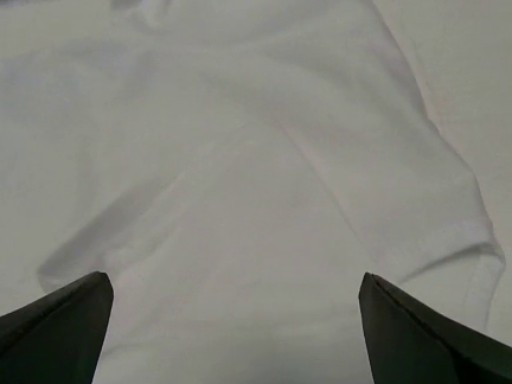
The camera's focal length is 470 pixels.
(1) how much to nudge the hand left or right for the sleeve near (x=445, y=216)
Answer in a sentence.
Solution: The arm's lateral step to align the jaws with the sleeve near (x=445, y=216) is 4.1 inches to the right.
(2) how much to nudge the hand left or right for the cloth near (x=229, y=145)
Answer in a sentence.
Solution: The arm's lateral step to align the jaws with the cloth near (x=229, y=145) is 0.4 inches to the left.
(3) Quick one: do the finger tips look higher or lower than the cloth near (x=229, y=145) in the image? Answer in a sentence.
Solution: In the image, the finger tips appear lower than the cloth near (x=229, y=145).
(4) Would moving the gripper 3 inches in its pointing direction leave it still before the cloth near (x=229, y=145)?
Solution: yes
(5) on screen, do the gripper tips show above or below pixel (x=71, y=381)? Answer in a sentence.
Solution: In the photo, the gripper tips are above pixel (x=71, y=381).
